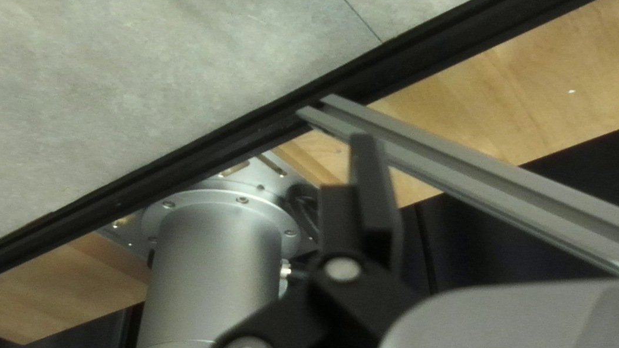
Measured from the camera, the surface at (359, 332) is 3.2 in away.
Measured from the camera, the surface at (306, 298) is 4.2 in away.
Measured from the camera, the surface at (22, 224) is 20.2 in away.
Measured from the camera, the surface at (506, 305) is 3.3 in away.
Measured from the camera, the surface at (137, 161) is 17.3 in away.
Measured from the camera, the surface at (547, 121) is 16.0 in away.
